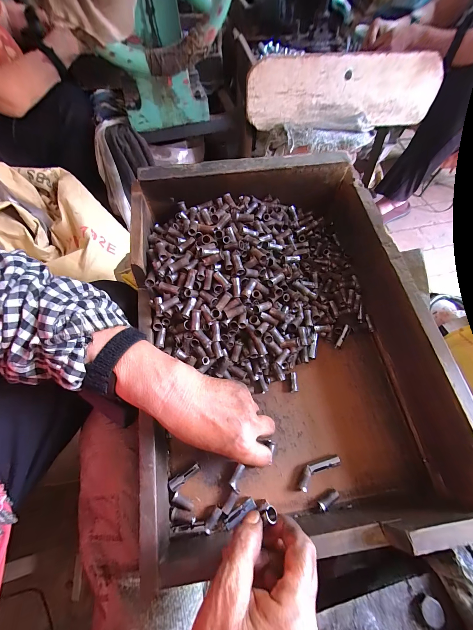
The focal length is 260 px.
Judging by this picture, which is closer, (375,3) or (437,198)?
(437,198)

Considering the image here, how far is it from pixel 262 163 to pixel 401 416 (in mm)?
390

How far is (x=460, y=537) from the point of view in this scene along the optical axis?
0.705 ft

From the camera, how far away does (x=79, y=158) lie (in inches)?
28.60

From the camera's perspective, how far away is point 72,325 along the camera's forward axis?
0.25 meters

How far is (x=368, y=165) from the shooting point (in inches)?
39.19

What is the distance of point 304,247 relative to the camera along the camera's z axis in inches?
15.46

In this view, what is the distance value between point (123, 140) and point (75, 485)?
0.83 metres

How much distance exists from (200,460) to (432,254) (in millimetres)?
1088

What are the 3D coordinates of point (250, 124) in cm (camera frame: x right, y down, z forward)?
(3.9, -52.8, 70.8)

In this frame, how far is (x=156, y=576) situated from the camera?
0.22 metres

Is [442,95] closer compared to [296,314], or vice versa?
[296,314]

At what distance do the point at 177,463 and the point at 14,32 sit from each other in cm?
127.8

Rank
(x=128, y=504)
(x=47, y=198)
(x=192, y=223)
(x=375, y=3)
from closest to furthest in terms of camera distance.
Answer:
(x=128, y=504), (x=192, y=223), (x=47, y=198), (x=375, y=3)

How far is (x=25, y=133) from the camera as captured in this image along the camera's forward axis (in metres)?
0.66

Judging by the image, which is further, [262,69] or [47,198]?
[47,198]

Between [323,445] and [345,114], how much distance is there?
2.725 ft

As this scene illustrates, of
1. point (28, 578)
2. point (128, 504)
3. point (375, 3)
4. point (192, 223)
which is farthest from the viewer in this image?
point (375, 3)

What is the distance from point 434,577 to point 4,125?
1125 mm

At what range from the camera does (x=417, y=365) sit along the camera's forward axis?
0.36 m

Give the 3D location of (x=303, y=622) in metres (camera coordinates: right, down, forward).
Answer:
(0.042, 0.191, 0.158)

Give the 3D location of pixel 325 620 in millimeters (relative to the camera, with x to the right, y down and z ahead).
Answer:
(78, 268, 224)

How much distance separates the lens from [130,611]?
0.23m
